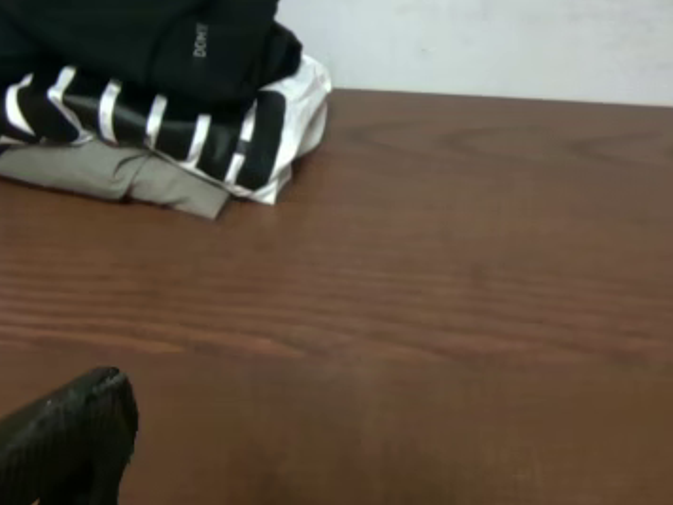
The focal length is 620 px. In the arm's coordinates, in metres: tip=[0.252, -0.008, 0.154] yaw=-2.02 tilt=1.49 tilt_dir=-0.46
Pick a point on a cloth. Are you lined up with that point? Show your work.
Cloth: pixel (112, 173)
Where the gripper would land if lowered vertically: below the image
Offset right in the image ≈ -0.193 m
Offset up in the image ≈ 0.280 m
Image right, in the arm's axes = (cos(yaw), sin(yaw)) = (cos(-2.02), sin(-2.02)) = (-0.434, -0.901)
Image up, in the arm's axes = (-sin(yaw), cos(yaw)) = (0.901, -0.434)
Move = offset right × image right + offset up × image up = -0.193 × (-0.434, -0.901) + 0.280 × (0.901, -0.434) = (0.336, 0.052) m
Target = tip + move = (0.252, -0.008) + (0.336, 0.052) = (0.588, 0.044) m
Length of the move = √(0.336² + 0.052²) = 0.340 m
Lined up (within 0.02 m)? 0.340 ≥ 0.02, so no
